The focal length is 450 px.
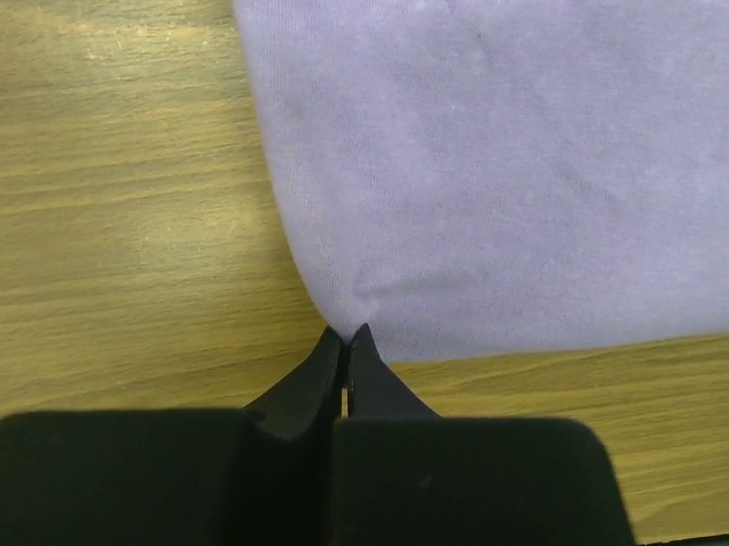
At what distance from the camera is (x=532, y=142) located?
12.9 centimetres

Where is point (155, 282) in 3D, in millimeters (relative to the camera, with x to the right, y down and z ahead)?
(-67, 1, 140)

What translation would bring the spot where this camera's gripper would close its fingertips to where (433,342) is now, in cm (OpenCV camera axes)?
(2.9, 0.3, 0.4)

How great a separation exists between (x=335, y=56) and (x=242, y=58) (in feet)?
0.082

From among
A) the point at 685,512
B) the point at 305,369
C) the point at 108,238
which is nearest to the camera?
the point at 305,369

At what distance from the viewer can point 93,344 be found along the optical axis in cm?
14.7

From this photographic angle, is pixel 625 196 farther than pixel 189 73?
Yes

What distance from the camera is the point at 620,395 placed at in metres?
0.176

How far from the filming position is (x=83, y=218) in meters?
0.130

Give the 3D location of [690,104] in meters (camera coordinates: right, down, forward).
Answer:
(0.093, -0.050, 0.127)

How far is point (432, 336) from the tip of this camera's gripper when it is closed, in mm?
28

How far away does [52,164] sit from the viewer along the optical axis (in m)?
0.123

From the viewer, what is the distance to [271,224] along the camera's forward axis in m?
0.136

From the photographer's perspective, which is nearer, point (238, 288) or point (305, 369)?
point (305, 369)

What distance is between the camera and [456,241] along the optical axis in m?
0.138

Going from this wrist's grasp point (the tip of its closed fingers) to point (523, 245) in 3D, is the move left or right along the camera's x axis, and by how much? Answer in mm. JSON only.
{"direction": "right", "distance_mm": 56}

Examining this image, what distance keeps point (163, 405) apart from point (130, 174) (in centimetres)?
8.2

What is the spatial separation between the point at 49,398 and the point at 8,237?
0.195 feet

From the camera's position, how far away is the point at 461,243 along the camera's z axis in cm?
13.9

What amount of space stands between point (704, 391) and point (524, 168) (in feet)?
0.423

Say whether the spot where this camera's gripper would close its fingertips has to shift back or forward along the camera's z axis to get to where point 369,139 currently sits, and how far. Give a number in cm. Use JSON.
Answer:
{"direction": "back", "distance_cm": 2.5}

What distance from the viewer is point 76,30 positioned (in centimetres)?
11.1

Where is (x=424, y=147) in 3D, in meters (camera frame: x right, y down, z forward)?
(0.016, -0.037, 0.127)

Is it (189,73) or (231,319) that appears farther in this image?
(231,319)

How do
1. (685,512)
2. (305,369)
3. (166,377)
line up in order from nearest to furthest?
(305,369), (166,377), (685,512)

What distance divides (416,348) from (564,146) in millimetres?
79
